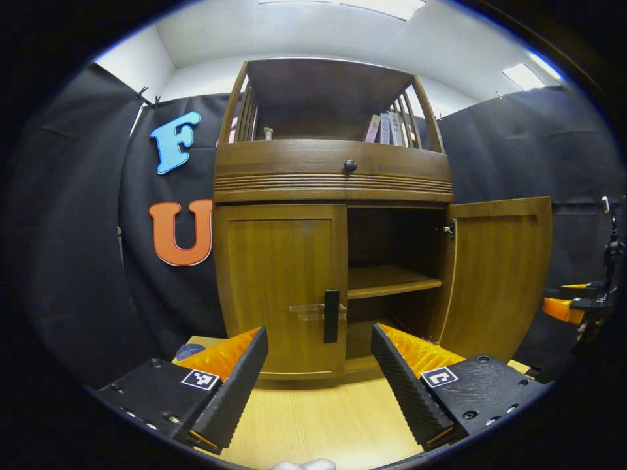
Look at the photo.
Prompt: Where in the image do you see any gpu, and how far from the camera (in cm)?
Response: The camera can't see the gpu from here.

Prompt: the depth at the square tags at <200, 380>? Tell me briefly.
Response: Approximately 6.0 centimetres.

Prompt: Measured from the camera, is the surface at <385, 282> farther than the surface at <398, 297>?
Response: Nope

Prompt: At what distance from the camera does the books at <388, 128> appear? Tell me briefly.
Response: Depth: 61.4 centimetres.

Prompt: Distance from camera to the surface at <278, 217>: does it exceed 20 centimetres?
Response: Yep

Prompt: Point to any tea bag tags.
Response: I'd need a view that shows the tea bag tags, and this one doesn't.

